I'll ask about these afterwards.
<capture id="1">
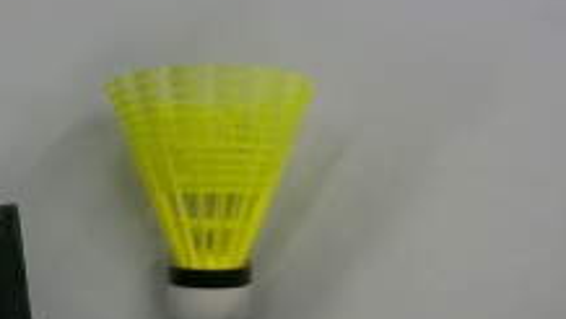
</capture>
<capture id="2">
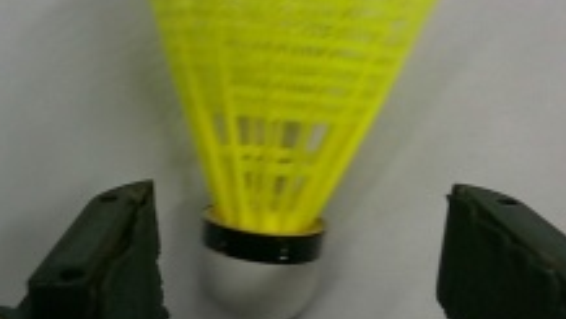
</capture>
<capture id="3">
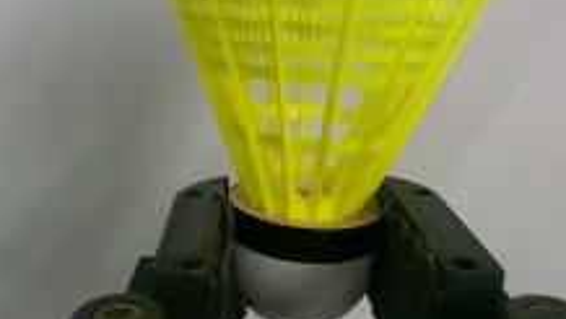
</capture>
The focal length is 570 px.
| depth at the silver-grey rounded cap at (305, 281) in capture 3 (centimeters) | 8.4 |
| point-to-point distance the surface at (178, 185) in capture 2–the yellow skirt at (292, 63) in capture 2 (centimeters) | 4.9 |
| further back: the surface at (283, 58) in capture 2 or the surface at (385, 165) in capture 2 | surface at (385, 165) in capture 2 |
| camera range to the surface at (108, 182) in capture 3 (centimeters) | 17.6 |
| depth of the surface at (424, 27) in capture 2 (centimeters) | 14.7 |
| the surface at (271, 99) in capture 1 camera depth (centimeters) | 16.1 |
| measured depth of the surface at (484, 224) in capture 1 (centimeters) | 21.3 |
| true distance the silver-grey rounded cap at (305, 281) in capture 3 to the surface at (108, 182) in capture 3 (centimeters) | 11.0 |
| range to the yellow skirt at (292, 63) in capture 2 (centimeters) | 9.9 |
